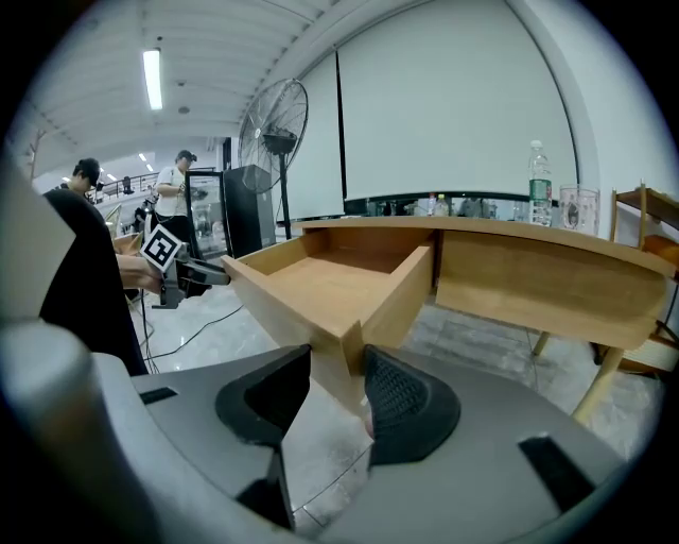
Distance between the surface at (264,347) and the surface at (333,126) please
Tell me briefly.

Somewhere around 1.86 m.

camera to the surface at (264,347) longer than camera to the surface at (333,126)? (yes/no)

no

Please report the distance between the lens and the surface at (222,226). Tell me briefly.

Maybe 1.36 m.

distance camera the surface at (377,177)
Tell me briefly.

1.16 m or so.

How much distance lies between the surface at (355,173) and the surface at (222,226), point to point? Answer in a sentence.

The distance is about 1.38 m.

